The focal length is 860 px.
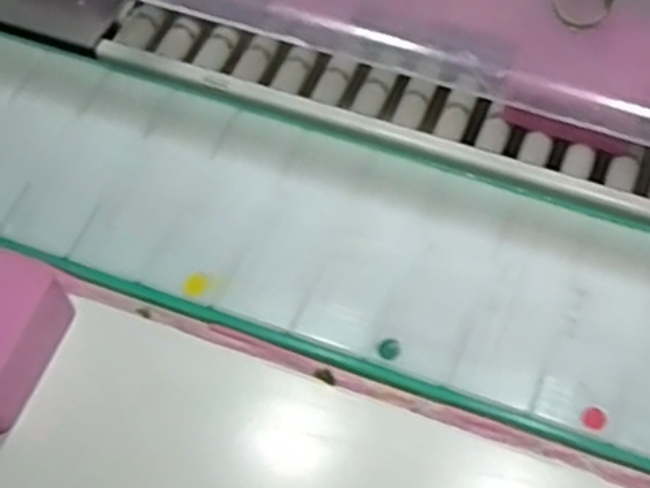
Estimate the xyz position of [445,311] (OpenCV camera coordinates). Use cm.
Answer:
(5.6, 3.1, 39.4)

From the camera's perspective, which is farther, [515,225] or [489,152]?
[489,152]

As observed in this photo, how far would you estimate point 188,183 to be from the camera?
17.36 inches

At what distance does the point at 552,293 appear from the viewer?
1.299 ft

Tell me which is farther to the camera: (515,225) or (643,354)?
(515,225)

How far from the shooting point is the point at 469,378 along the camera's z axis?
375 millimetres

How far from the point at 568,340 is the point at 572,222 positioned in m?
0.065

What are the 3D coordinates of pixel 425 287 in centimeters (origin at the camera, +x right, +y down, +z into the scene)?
(4.7, 2.1, 40.1)

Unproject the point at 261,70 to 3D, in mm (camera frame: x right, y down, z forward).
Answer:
(-34, -95, 498)

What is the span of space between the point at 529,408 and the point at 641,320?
6.9 cm

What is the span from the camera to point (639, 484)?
359 millimetres

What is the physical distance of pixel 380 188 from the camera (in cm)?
43.5

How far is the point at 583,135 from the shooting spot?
453 mm

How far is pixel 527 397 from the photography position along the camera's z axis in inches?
14.62

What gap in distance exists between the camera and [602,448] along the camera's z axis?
1.184 feet

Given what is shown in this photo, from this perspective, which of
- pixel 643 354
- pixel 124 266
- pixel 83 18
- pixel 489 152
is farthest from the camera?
pixel 83 18

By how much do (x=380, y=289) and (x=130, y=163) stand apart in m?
0.146

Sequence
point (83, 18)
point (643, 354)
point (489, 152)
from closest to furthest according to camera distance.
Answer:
point (643, 354), point (489, 152), point (83, 18)

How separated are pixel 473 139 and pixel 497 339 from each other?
127 mm

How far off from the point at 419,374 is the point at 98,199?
0.595 ft

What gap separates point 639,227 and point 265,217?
183mm

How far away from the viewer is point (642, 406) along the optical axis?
1.203 ft

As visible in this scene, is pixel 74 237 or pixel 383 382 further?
pixel 74 237
